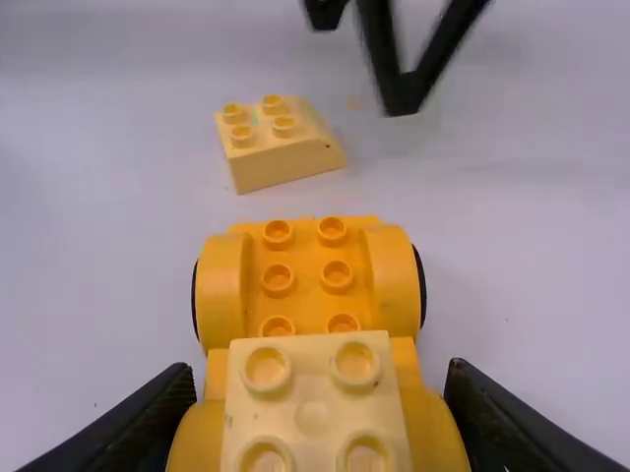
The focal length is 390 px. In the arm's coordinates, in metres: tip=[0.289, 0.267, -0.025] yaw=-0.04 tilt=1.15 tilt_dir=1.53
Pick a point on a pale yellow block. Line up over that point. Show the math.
Pale yellow block: at (313, 418)
Spot straight below the gripper: (319, 381)
Offset right in the picture ≈ 0.000 m
Offset up in the picture ≈ -0.015 m
Picture right, in the arm's axes = (cos(yaw), sin(yaw)) = (cos(-0.04), sin(-0.04)) = (0.999, -0.040)
Picture up, in the arm's axes = (-sin(yaw), cos(yaw)) = (0.040, 0.999)
Move = offset right × picture right + offset up × picture up = 0.000 × (0.999, -0.040) + (-0.015) × (0.040, 0.999) = (-0.001, -0.015) m
Target = tip + move = (0.289, 0.267) + (-0.001, -0.015) = (0.288, 0.252) m
Length of the move = √((-0.001)² + (-0.015)²) = 0.015 m
Lined up already (within 0.02 m)? 0.015 < 0.02, so yes
